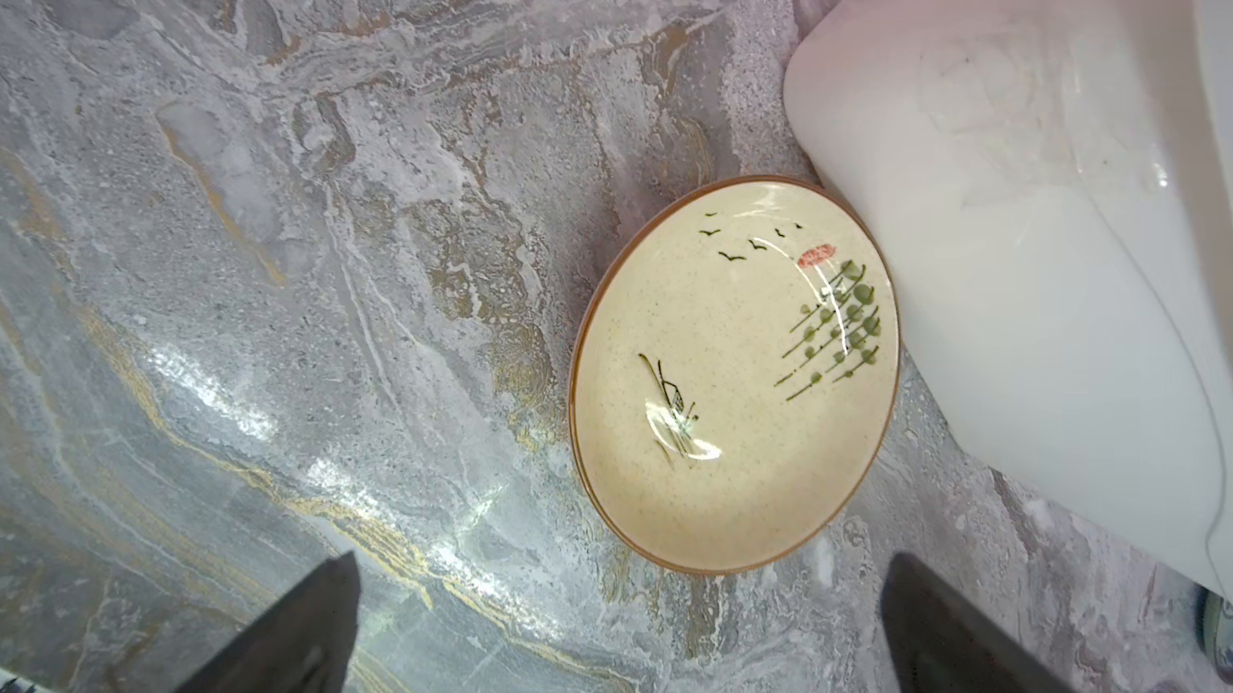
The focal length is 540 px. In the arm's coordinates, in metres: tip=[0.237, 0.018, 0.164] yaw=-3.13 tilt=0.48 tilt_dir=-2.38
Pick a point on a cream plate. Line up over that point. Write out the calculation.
Cream plate: pixel (730, 403)
Spot straight below the gripper: (486, 350)
Offset right in the image ≈ 0.121 m
Offset up in the image ≈ -0.037 m
Image right, in the arm's axes = (cos(yaw), sin(yaw)) = (cos(-3.13), sin(-3.13)) = (-1.000, -0.012)
Image up, in the arm's axes = (-sin(yaw), cos(yaw)) = (0.012, -1.000)
Move = offset right × image right + offset up × image up = 0.121 × (-1.000, -0.012) + (-0.037) × (0.012, -1.000) = (-0.121, 0.036) m
Goal = tip + move = (0.237, 0.018) + (-0.121, 0.036) = (0.116, 0.054) m
Distance to move = √((-0.121)² + 0.036²) = 0.126 m
Lined up already (within 0.02 m)? 0.126 ≥ 0.02, so no
